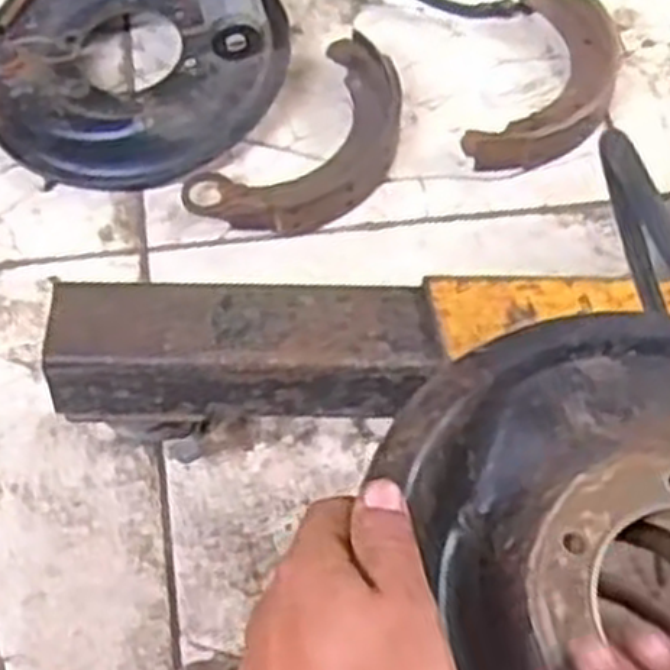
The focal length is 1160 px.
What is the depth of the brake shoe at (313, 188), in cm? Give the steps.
Edge pixels: (194, 214), (374, 43)
True span across the line of sight ~ 20.7 cm
Span in pixels = sqrt((374 - 194)**2 + (214 - 43)**2) = 248 px
Depth = focal length * true span / span in pixels = 1160 * 20.7 / 248 = 96.8 cm
